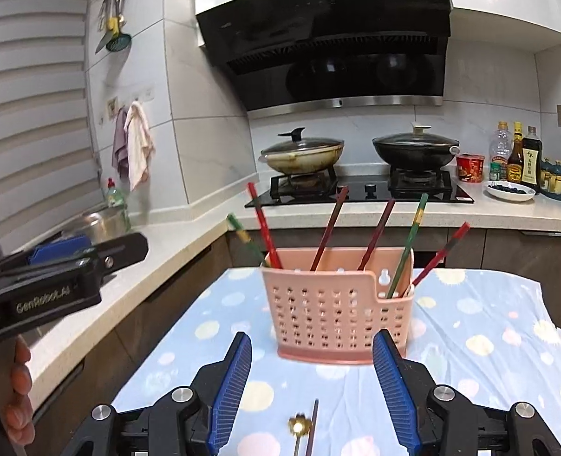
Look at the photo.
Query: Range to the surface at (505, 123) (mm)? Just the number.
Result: 894
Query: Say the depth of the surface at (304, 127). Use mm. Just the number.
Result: 1297
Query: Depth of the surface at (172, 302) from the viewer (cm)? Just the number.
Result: 66.8
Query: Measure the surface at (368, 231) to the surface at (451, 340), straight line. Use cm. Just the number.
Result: 45.9
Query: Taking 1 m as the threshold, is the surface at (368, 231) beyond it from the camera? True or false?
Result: false
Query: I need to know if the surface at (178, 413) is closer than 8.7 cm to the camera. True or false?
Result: true
